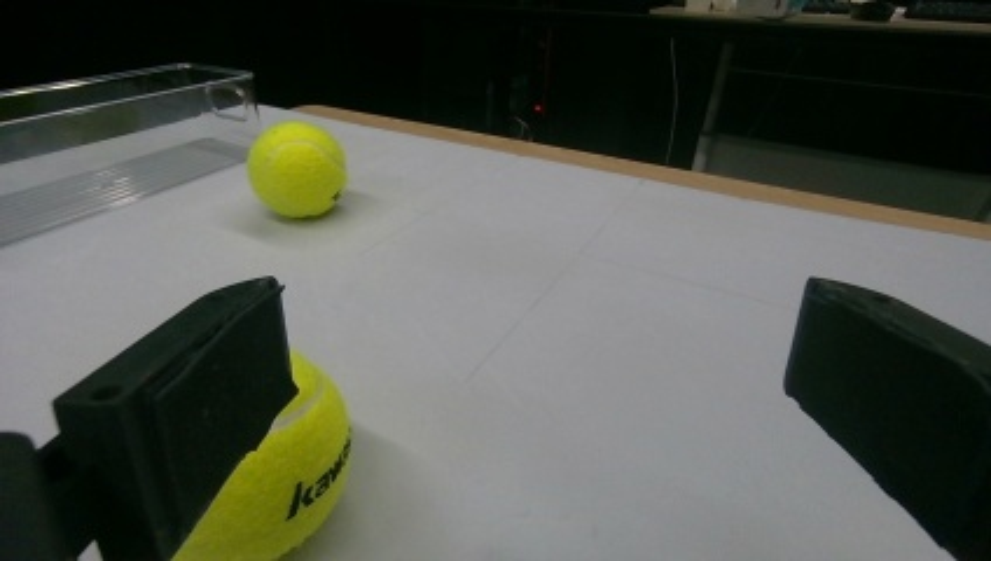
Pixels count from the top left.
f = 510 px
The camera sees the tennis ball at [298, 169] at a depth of 13 inches.
